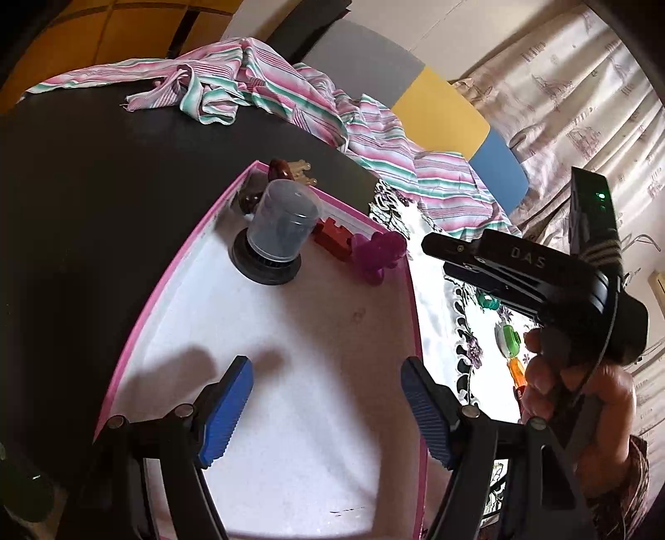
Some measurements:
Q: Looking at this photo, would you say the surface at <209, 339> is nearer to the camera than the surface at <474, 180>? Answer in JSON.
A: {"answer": true}
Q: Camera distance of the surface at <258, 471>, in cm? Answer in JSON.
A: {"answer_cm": 11.6}
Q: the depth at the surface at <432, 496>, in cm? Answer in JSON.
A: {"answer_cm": 15.8}
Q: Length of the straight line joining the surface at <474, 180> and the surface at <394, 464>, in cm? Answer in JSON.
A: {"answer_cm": 90.8}
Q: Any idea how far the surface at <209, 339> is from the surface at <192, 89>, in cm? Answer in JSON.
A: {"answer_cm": 33.8}
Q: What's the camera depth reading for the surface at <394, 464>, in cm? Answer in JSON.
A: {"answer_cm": 15.7}
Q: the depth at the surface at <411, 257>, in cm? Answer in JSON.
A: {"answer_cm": 33.5}
